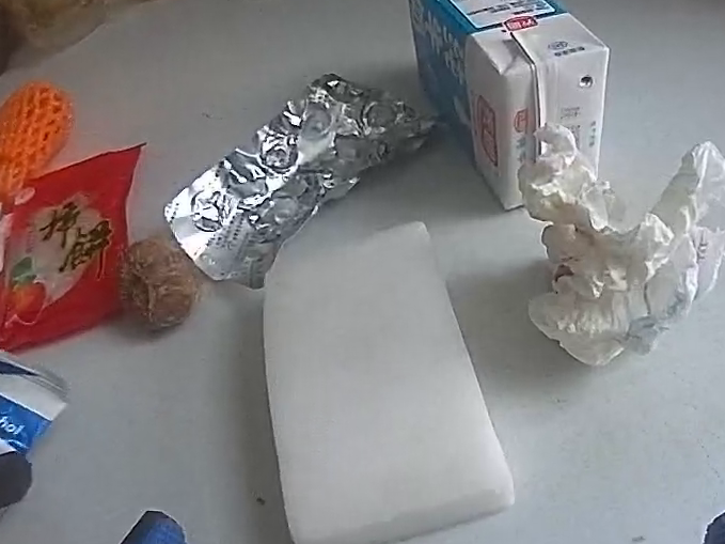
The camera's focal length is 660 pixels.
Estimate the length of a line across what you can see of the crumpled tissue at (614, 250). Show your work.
Actual span ≈ 5.6 cm
Edge pixels: (542, 243), (723, 261)
Apparent span = √((723 - 542)² + (261 - 243)²) = 182 px
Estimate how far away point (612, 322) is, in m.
0.18
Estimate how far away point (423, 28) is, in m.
0.26
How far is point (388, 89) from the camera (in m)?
0.31
